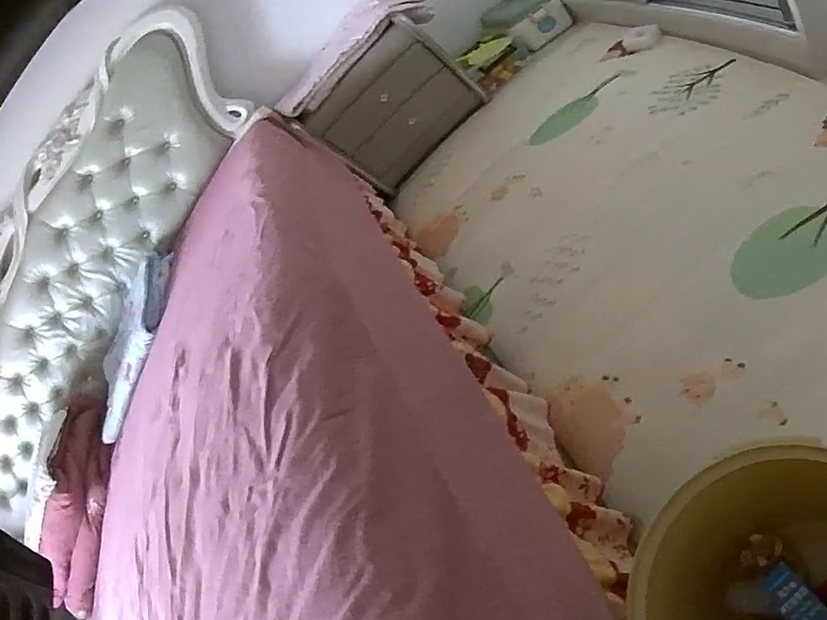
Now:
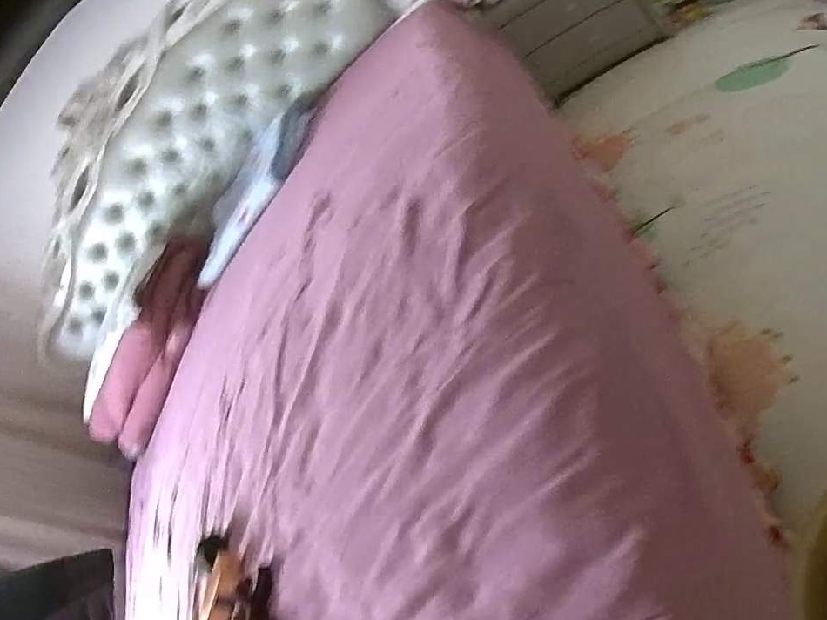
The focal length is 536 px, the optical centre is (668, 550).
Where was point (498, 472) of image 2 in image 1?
[311, 603]
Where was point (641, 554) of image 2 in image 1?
out of view
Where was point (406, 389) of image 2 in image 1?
[247, 537]
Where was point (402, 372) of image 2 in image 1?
[243, 521]
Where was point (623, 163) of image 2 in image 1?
[456, 242]
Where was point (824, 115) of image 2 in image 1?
[633, 142]
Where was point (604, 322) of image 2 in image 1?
[376, 442]
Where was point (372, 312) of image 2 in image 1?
[218, 467]
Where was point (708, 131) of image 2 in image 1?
[527, 189]
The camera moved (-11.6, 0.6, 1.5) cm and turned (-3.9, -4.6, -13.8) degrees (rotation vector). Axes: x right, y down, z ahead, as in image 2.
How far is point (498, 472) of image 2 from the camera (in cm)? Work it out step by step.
Match in image 1: (311, 603)
Lens distortion: too large to triangulate
Depth by eye ≈ 31.0 cm
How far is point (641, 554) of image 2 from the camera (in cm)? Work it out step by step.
Match in image 1: out of view, so can't triangulate
Depth by eye ≈ 27.2 cm
